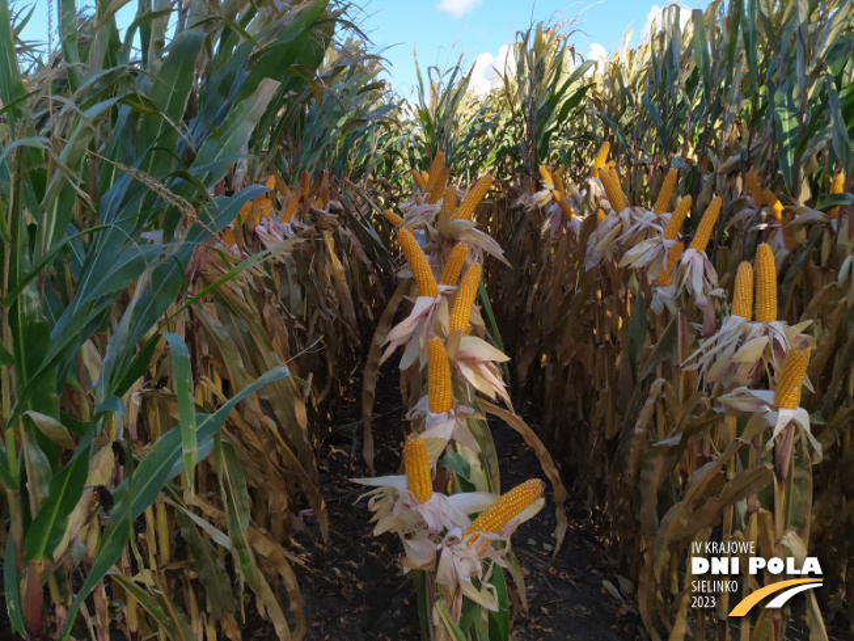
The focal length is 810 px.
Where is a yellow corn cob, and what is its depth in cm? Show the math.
Position in the image: (506, 507)
Opposite edges: (464, 538), (541, 481)
Apparent span = √((541 - 464)² + (538 - 481)²) = 96 px
True span ≈ 17.0 cm
Depth = focal length × true span / apparent span = 810 × 17.0 / 96 = 143.4 cm
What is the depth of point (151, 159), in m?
1.545
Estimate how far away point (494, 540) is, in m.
1.469
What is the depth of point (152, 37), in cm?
160.8
